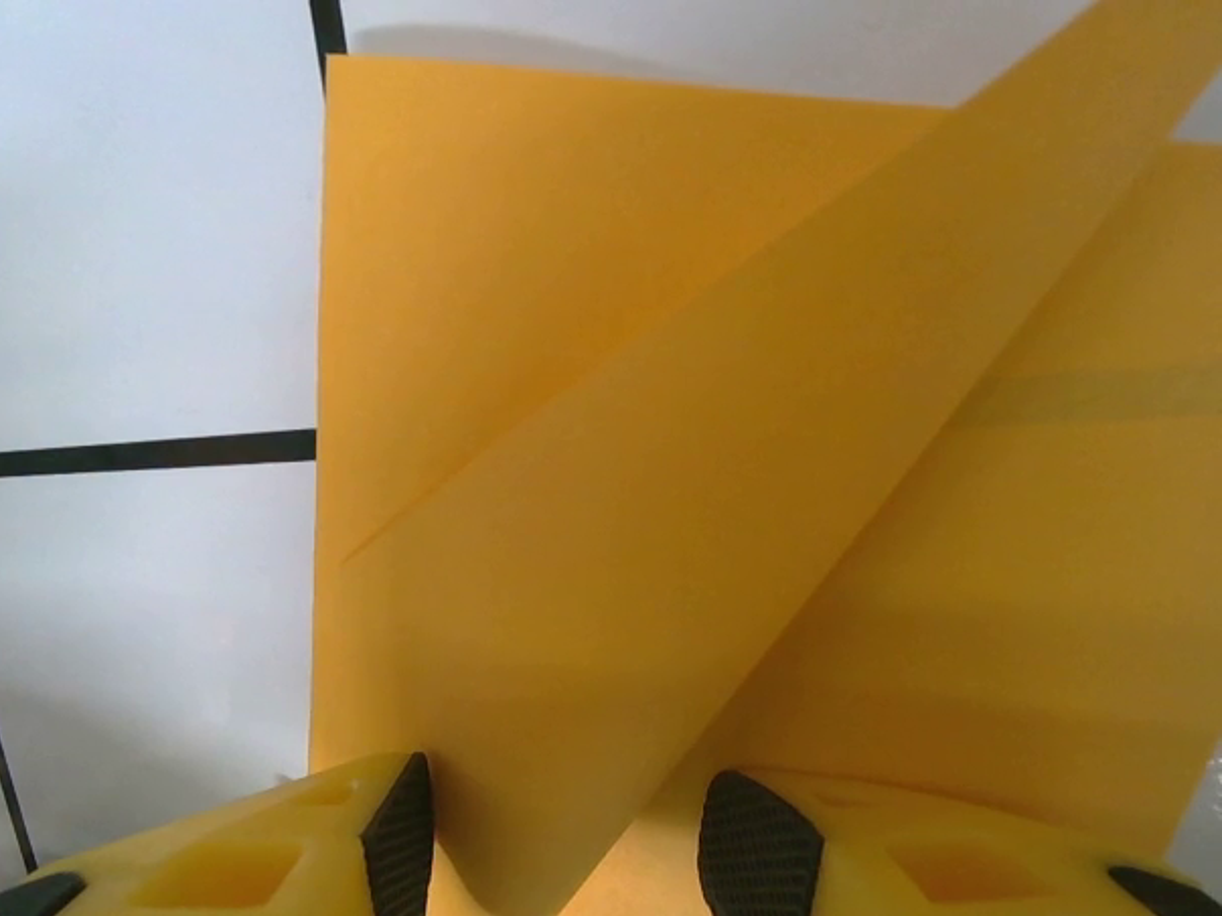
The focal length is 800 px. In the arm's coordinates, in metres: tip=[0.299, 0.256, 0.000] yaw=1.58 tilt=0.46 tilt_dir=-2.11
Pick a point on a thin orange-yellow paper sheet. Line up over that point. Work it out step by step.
Thin orange-yellow paper sheet: pixel (651, 333)
Where the gripper would land: (590, 790)
Gap right in the picture ≈ 0.009 m
Gap up in the picture ≈ 0.052 m
Picture right, in the arm's axes = (cos(yaw), sin(yaw)) = (cos(1.58), sin(1.58)) = (-0.009, 1.000)
Picture up, in the arm's axes = (-sin(yaw), cos(yaw)) = (-1.000, -0.009)
Move = gap right × picture right + gap up × picture up = 0.009 × (-0.009, 1.000) + 0.052 × (-1.000, -0.009) = (-0.052, 0.009) m
New position = tip + move = (0.299, 0.256) + (-0.052, 0.009) = (0.247, 0.265) m
Distance to move = √((-0.052)² + 0.009²) = 0.053 m
Lined up already (within 0.02 m)? 0.053 ≥ 0.02, so no
